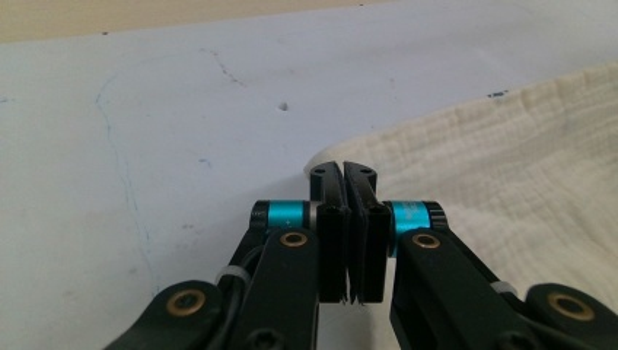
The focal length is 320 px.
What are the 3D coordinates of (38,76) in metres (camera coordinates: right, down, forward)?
(-0.145, -0.053, 0.168)

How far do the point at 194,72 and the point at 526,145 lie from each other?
0.209 m

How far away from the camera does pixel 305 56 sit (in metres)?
0.220

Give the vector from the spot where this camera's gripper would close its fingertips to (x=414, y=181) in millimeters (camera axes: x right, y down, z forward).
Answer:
(45, -4, 51)

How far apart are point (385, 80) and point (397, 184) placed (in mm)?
93

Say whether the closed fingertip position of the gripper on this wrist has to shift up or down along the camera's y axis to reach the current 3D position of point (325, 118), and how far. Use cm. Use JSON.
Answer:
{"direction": "up", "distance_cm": 4.1}

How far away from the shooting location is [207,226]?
0.139 meters

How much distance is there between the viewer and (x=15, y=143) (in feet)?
0.473

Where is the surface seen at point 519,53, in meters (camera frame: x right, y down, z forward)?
(0.188, -0.109, 0.281)

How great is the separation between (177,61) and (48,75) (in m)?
0.066

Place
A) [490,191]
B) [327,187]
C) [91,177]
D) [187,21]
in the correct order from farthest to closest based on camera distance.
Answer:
[187,21], [490,191], [91,177], [327,187]

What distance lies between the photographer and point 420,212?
80mm

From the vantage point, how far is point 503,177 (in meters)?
0.179

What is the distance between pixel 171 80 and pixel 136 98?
2.3 cm

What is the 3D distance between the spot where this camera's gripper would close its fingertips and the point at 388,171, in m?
0.060

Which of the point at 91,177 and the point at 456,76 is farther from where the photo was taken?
the point at 456,76

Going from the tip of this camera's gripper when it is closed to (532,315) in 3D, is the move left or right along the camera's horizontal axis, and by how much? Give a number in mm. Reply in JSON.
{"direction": "right", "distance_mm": 30}

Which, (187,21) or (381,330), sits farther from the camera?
(187,21)

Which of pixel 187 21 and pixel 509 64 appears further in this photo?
pixel 509 64

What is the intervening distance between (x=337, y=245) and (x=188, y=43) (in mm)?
184

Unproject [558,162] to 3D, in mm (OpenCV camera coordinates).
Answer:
(155, -8, 195)

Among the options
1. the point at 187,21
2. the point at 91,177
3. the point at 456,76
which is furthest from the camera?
the point at 456,76

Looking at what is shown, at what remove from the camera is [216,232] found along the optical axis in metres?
0.138

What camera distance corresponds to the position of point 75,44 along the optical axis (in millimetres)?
186

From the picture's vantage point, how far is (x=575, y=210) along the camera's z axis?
17.7cm

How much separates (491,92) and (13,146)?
0.293 metres

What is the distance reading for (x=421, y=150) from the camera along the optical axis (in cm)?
17.3
